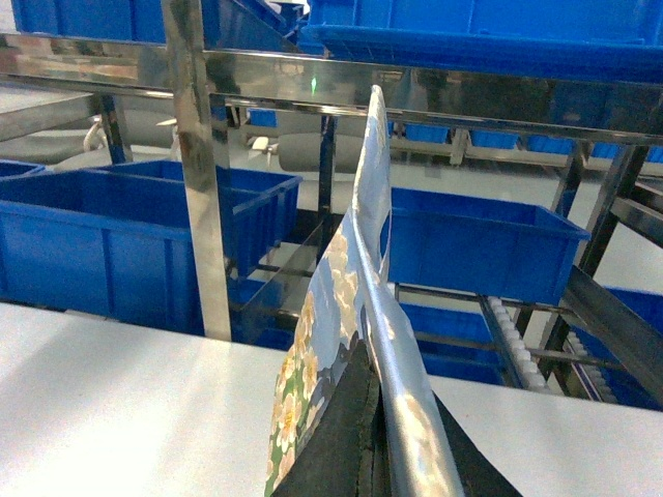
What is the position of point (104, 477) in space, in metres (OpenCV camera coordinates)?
(-0.218, 0.205, 0.386)

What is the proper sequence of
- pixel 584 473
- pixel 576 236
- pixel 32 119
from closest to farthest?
pixel 584 473 → pixel 576 236 → pixel 32 119

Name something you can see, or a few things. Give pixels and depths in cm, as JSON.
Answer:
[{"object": "flower gift bag", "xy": [347, 311], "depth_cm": 12.0}]

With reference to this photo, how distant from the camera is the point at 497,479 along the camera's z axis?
0.206ft

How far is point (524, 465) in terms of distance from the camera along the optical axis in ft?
1.38

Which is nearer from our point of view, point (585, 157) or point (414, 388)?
point (414, 388)

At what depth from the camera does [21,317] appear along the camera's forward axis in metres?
0.57

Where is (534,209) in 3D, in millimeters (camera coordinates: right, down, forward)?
(520, -130, 1108)

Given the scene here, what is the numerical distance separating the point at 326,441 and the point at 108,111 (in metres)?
1.36

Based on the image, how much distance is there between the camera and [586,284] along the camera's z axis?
91.7cm

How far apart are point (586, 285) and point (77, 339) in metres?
0.97

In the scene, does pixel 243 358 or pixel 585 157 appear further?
pixel 585 157

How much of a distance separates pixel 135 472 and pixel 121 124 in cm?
109.7

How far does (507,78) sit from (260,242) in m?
0.68

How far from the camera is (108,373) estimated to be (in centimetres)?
49.5

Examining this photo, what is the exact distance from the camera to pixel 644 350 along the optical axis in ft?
2.31

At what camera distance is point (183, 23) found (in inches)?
14.43

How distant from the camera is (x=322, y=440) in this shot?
0.221 feet
